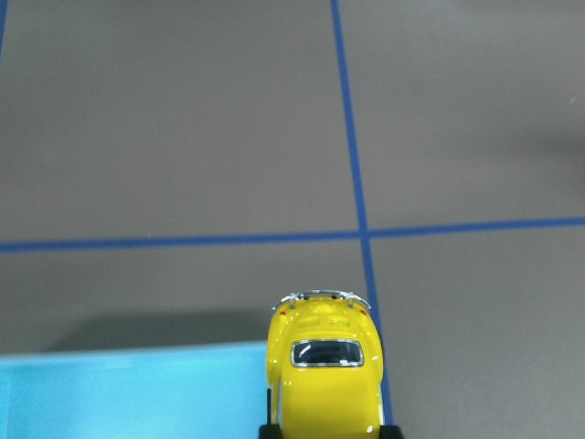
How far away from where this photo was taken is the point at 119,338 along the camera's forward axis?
14.47 inches

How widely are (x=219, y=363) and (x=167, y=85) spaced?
274 millimetres

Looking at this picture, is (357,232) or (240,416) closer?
(240,416)

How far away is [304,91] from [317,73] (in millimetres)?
26

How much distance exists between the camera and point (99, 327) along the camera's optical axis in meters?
0.37

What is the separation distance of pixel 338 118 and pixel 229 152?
0.380 ft

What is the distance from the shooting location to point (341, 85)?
1.446 feet

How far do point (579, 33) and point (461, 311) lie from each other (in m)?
0.36

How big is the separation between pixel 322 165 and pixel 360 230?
0.246 feet

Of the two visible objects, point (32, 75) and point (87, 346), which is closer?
point (87, 346)

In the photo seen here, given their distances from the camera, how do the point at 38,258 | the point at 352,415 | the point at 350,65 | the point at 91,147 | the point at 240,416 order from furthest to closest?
the point at 350,65
the point at 91,147
the point at 38,258
the point at 240,416
the point at 352,415

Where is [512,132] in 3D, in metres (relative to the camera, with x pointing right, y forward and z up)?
(0.232, 0.443, 0.091)

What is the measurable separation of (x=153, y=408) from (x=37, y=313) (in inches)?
5.18

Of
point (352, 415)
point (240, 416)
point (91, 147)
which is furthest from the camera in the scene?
point (91, 147)

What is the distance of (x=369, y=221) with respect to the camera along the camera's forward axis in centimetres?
40.8

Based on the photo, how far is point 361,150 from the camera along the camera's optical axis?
425 millimetres

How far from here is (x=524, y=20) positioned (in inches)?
18.87

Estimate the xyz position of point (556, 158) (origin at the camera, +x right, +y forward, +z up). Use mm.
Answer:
(276, 439, 63)

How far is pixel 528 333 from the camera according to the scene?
1.291 feet

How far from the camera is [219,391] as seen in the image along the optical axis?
0.36 metres

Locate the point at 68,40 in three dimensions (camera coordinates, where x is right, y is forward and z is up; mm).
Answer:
(-228, 432, 182)

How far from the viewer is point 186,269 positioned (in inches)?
15.15
